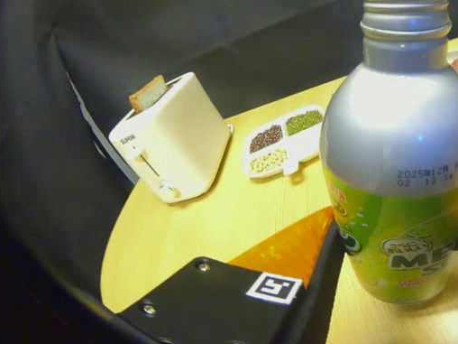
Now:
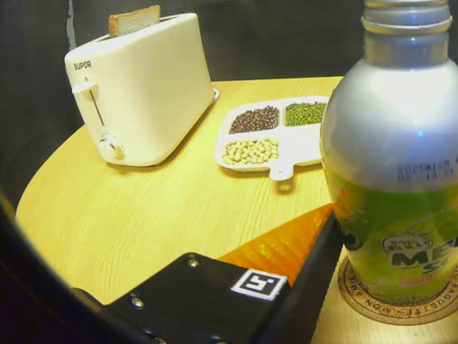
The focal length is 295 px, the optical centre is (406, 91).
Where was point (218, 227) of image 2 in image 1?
[259, 226]
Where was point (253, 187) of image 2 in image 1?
[277, 186]
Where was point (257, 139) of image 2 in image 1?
[270, 151]
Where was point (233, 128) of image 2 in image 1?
[252, 149]
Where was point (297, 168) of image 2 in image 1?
[301, 163]
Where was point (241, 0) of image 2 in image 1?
[222, 45]
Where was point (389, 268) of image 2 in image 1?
moved
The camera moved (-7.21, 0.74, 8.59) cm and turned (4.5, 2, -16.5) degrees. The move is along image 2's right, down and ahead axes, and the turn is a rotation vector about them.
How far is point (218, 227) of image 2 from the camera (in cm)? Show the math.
Same point in image 1: (259, 226)
Lens distortion: too large to triangulate
Depth by eye ~ 19.8 cm
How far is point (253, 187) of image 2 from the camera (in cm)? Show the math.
Same point in image 1: (277, 186)
Lens distortion: too large to triangulate
Depth by eye ~ 25.6 cm
